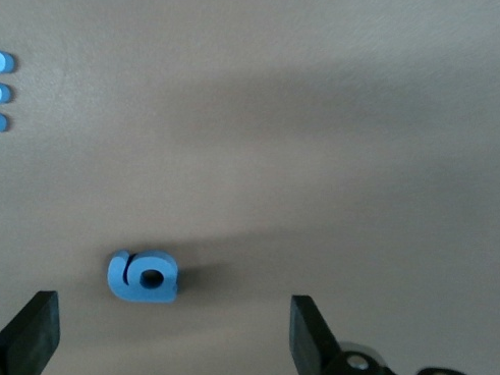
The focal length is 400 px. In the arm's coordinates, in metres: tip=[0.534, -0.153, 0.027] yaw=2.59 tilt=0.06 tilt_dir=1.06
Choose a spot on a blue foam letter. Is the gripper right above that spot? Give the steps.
Blue foam letter: at (129, 284)
Spot straight below the gripper: (178, 284)
Gap right in the picture ≈ -0.024 m
Gap up in the picture ≈ 0.001 m
Picture right, in the arm's axes = (cos(yaw), sin(yaw)) = (cos(2.59), sin(2.59)) = (-0.852, 0.524)
Picture up, in the arm's axes = (-sin(yaw), cos(yaw)) = (-0.524, -0.852)
Move = gap right × picture right + gap up × picture up = -0.024 × (-0.852, 0.524) + 0.001 × (-0.524, -0.852) = (0.020, -0.013) m
Target = tip + move = (0.534, -0.153) + (0.020, -0.013) = (0.554, -0.166) m
Length of the move = √(0.020² + (-0.013)²) = 0.024 m
Lined up (within 0.02 m)? 0.024 ≥ 0.02, so no
